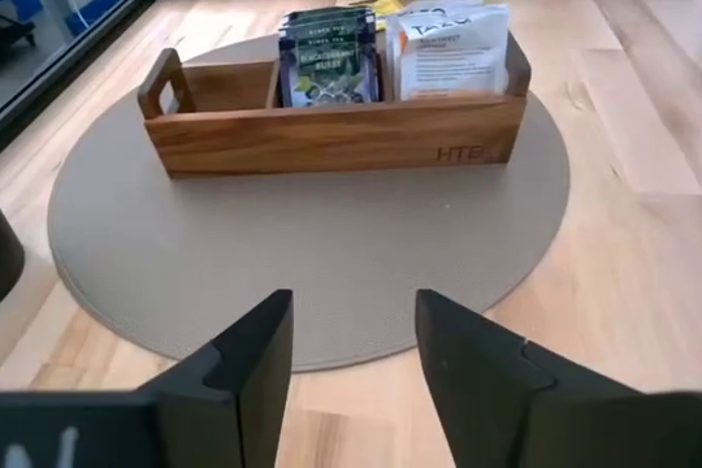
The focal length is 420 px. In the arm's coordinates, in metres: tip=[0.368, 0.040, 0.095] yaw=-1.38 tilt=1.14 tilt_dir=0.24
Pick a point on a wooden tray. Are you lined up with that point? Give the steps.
Wooden tray: pixel (229, 135)
Spot straight below the gripper: (363, 446)
Error right in the image ≈ -0.074 m
Error up in the image ≈ 0.178 m
Image right, in the arm's axes = (cos(yaw), sin(yaw)) = (cos(-1.38), sin(-1.38)) = (0.190, -0.982)
Image up, in the arm's axes = (-sin(yaw), cos(yaw)) = (0.982, 0.190)
Move = error right × image right + error up × image up = -0.074 × (0.190, -0.982) + 0.178 × (0.982, 0.190) = (0.161, 0.106) m
Goal = tip + move = (0.368, 0.040) + (0.161, 0.106) = (0.529, 0.146) m
Length of the move = √(0.161² + 0.106²) = 0.193 m
Lined up (within 0.02 m)? 0.193 ≥ 0.02, so no
